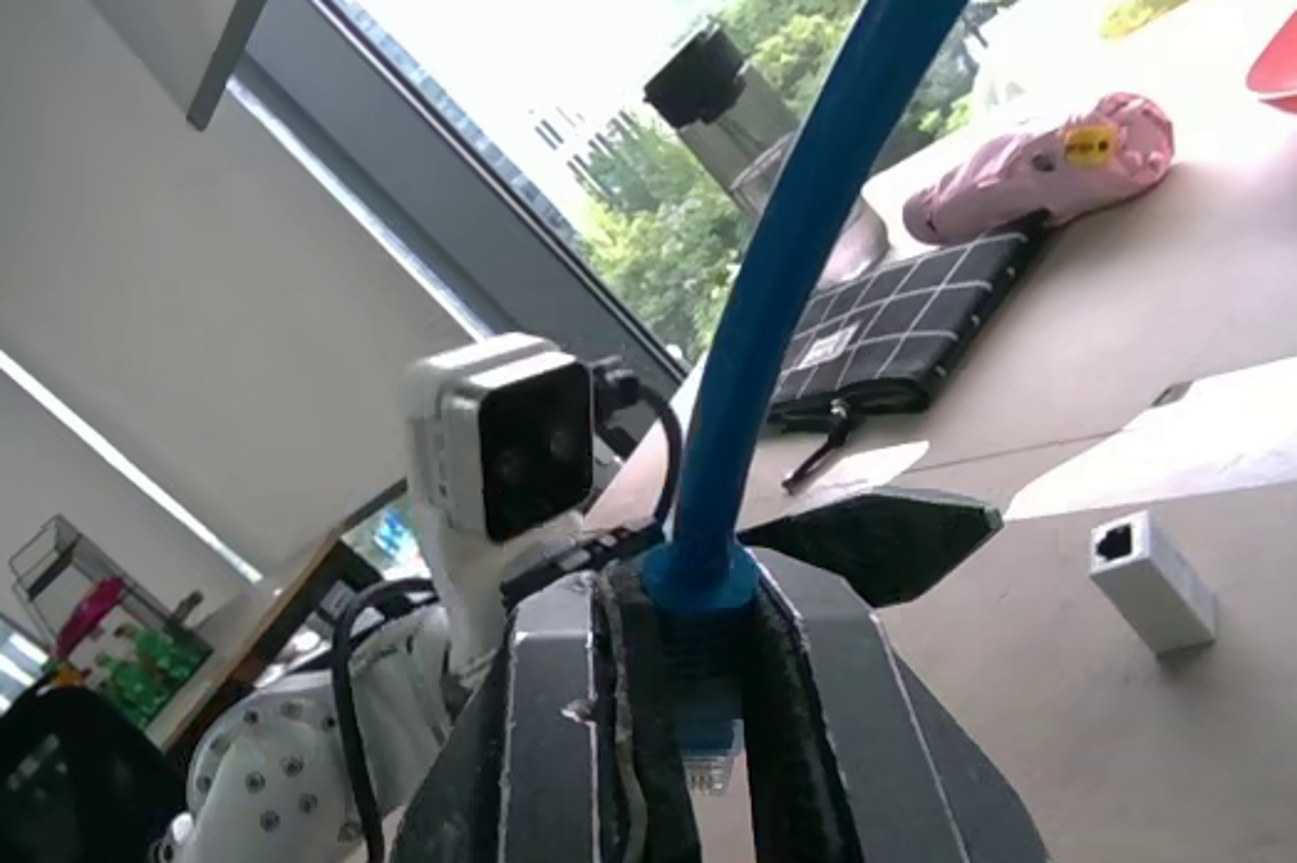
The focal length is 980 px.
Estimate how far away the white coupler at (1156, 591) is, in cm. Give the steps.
Physical size ≈ 4.0 cm
Edges: (1102, 525), (1201, 646)
Apparent size = √((1201 − 1102)² + (646 − 525)²) = 156 px
Distance = focal length × physical size ÷ apparent size = 980 × 4.0 ÷ 156 = 25.1 cm
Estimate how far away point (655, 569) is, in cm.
9.0
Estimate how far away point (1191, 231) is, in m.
0.412
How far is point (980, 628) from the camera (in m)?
0.328
